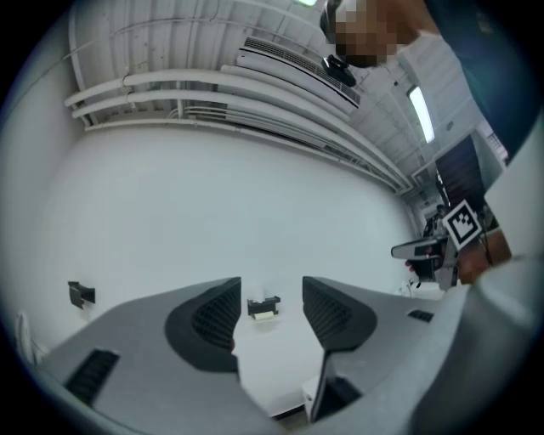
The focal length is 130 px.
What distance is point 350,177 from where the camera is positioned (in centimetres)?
163.6

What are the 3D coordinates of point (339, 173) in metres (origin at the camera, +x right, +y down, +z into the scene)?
(0.883, -0.559, 1.529)

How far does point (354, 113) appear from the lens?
1170 millimetres

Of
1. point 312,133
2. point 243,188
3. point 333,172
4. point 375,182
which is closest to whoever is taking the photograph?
point 243,188

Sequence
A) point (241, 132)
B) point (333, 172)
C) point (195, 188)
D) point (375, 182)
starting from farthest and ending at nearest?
point (375, 182)
point (333, 172)
point (241, 132)
point (195, 188)

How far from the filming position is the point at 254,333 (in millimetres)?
558

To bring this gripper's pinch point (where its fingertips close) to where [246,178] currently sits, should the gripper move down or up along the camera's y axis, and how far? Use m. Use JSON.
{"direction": "up", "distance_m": 0.337}

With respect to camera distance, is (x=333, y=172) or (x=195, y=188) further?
(x=333, y=172)

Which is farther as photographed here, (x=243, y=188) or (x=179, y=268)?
(x=243, y=188)

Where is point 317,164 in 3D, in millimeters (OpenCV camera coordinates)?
(529, -610, 1401)

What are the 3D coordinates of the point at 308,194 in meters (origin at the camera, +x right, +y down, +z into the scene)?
(0.332, -0.200, 1.132)

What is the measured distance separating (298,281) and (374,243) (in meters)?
1.171

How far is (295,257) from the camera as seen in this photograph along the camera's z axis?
33.04 inches

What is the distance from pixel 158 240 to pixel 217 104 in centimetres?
120.1

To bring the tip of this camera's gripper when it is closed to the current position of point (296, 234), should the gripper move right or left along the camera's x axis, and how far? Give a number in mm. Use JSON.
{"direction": "right", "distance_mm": 164}

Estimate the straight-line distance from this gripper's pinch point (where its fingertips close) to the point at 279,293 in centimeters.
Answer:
72.7

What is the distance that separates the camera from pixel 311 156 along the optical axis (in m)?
1.423

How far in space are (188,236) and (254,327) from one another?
2.071 feet

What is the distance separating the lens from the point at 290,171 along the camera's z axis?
1.160 metres

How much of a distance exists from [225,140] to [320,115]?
35.38 inches

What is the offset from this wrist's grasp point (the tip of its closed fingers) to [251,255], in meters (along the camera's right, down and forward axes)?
(-0.135, 0.181, 0.627)

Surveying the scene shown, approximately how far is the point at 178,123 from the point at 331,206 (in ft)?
5.613

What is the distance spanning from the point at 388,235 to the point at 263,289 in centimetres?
201.4

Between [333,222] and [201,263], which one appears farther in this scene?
[333,222]

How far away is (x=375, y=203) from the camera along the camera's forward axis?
1.686m

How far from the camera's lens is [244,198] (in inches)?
34.27

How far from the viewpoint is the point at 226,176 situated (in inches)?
34.84
